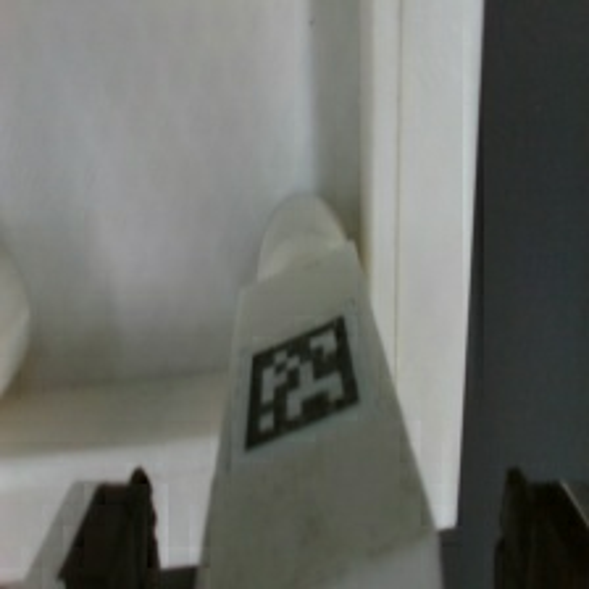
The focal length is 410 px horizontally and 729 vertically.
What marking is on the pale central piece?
A black-and-white square code
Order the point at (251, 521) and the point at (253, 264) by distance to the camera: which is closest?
The point at (251, 521) is the nearer one.
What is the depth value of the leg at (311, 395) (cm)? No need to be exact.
It's roughly 8 centimetres from the lens.
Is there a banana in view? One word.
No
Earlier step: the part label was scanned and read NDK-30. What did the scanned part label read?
NDK-30
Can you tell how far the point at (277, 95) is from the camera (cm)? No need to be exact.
It's 14 centimetres away.
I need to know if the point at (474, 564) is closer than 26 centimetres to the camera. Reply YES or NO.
YES.
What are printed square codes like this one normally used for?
Visual identification and tracking
